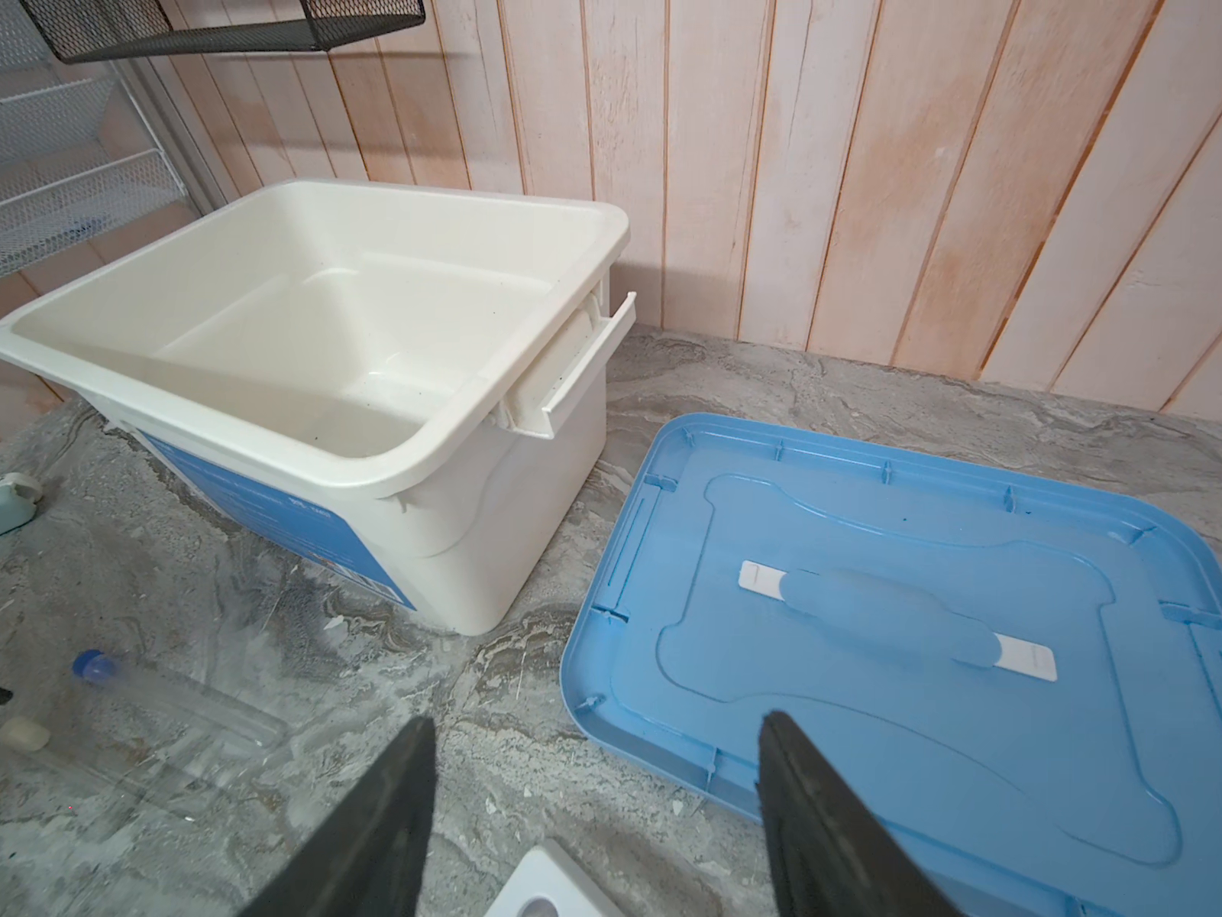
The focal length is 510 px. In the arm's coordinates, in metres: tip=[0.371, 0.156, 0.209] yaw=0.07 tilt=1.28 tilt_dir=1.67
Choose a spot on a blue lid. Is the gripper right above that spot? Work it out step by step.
Blue lid: at (994, 632)
Where the gripper would land: (638, 909)
Offset right in the picture ≈ 0.209 m
Offset up in the picture ≈ 0.106 m
Picture right, in the arm's axes = (cos(yaw), sin(yaw)) = (cos(0.07), sin(0.07)) = (0.998, 0.070)
Picture up, in the arm's axes = (-sin(yaw), cos(yaw)) = (-0.070, 0.998)
Move = offset right × picture right + offset up × picture up = 0.209 × (0.998, 0.070) + 0.106 × (-0.070, 0.998) = (0.201, 0.120) m
Goal = tip + move = (0.371, 0.156) + (0.201, 0.120) = (0.572, 0.276) m
Distance to move = √(0.201² + 0.120²) = 0.234 m
Lined up (within 0.02 m)? 0.234 ≥ 0.02, so no
